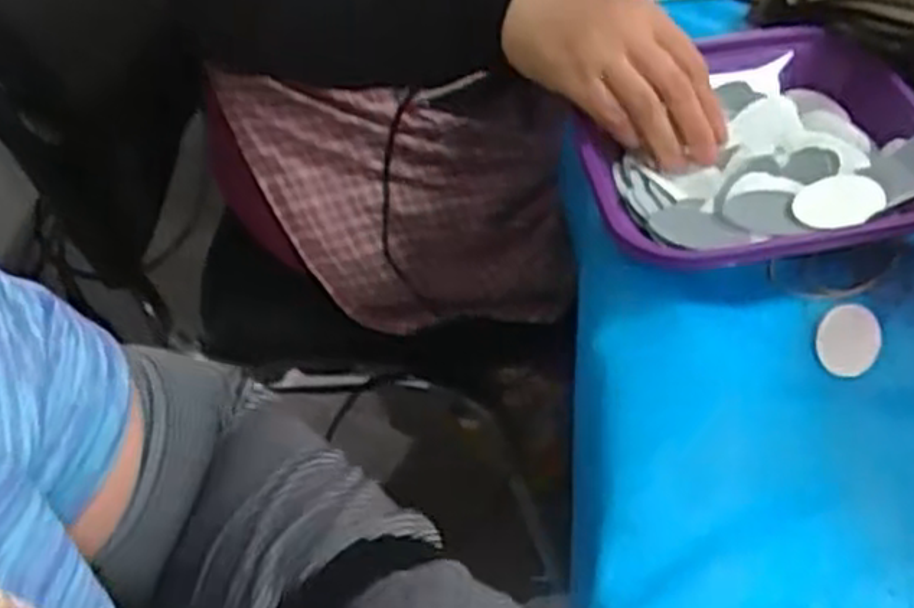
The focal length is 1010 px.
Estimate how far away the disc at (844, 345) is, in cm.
47.4
